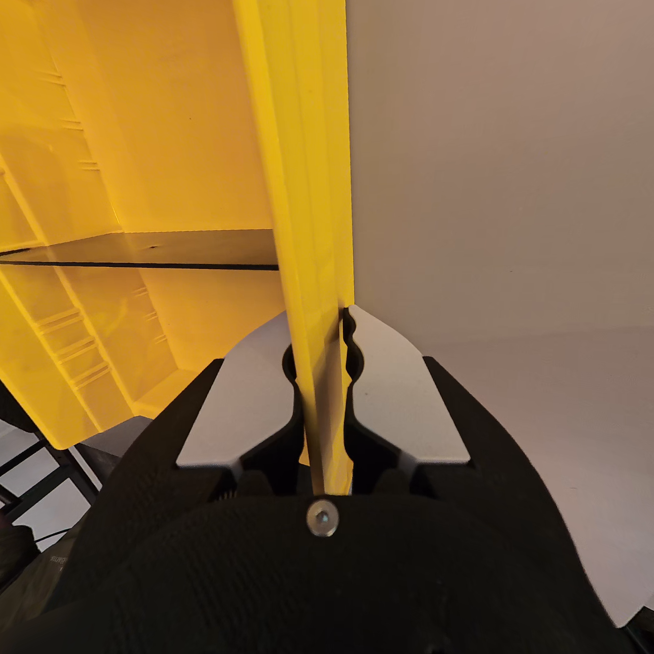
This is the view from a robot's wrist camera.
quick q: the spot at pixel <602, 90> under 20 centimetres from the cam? yes
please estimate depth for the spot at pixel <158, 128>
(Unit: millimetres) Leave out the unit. 163
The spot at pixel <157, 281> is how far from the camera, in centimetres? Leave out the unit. 21.6
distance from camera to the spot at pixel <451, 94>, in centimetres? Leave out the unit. 11.6
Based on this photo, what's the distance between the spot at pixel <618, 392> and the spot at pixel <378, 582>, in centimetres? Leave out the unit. 18.0
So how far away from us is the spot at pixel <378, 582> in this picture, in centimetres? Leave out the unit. 4.3
